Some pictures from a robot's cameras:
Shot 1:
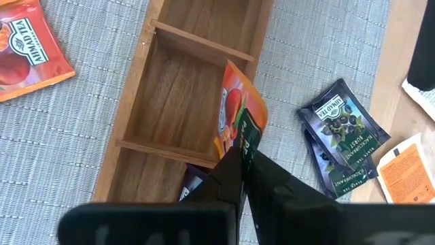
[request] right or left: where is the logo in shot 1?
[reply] left
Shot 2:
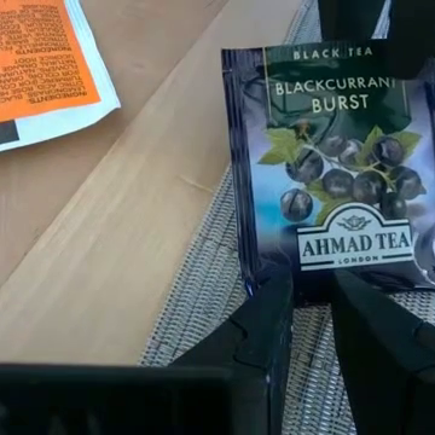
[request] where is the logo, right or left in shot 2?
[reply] right
